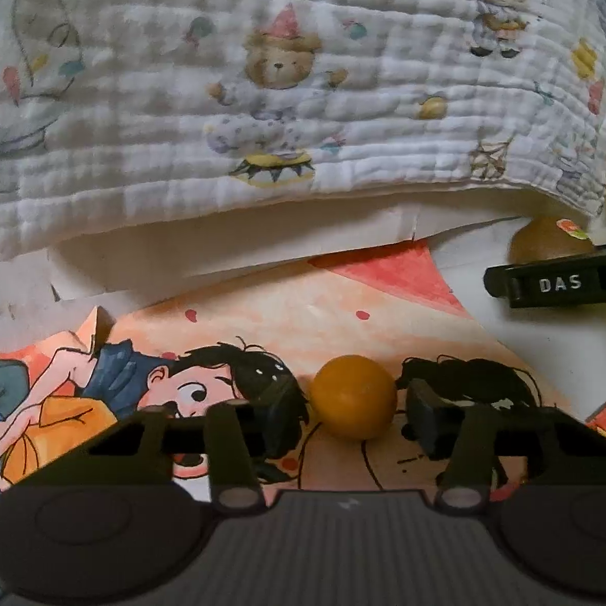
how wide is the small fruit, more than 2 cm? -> Yes
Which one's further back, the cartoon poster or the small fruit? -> cartoon poster
